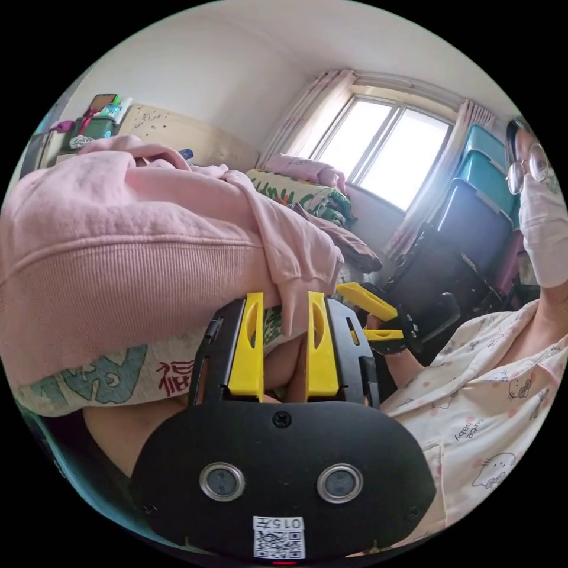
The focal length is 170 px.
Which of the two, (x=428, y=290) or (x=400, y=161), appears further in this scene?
(x=400, y=161)

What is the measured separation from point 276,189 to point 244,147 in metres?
1.751

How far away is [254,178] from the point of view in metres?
1.396

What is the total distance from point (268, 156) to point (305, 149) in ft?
1.797

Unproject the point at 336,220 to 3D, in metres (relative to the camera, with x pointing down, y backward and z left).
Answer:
(-0.549, -1.227, -0.398)

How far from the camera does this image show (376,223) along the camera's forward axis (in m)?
1.407

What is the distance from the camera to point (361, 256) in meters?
0.647

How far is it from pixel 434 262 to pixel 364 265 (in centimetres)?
40.0

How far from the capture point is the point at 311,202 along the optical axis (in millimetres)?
1059

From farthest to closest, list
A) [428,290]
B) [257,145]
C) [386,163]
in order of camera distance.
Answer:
[257,145] → [386,163] → [428,290]

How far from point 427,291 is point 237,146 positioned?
2966 millimetres

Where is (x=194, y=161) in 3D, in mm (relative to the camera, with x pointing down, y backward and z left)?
(-1782, -1681, 1293)

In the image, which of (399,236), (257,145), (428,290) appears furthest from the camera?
(257,145)

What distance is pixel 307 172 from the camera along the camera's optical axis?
3.947 feet

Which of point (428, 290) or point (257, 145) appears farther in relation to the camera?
point (257, 145)

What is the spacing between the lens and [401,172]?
1.381 metres

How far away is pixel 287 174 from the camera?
52.19 inches

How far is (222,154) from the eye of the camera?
1.899 metres

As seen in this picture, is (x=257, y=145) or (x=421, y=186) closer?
(x=421, y=186)

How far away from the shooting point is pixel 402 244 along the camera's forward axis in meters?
1.151

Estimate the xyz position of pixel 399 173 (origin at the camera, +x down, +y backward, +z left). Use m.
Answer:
(-1.362, -1.398, -1.328)

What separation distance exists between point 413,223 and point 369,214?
1.567 ft

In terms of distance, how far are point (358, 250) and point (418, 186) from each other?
1677 millimetres
